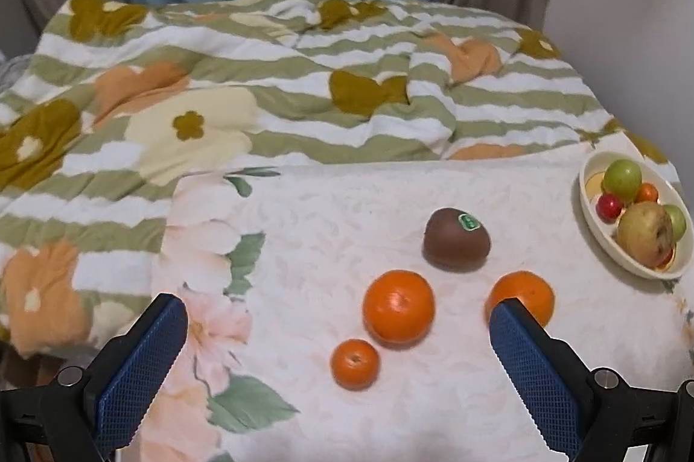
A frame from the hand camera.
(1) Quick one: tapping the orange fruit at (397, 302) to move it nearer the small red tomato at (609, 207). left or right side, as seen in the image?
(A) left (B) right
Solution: A
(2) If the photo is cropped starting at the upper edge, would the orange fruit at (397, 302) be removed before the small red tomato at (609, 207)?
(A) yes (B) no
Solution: B
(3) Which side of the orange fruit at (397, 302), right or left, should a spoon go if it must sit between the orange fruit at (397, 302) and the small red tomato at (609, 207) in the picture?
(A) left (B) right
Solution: B
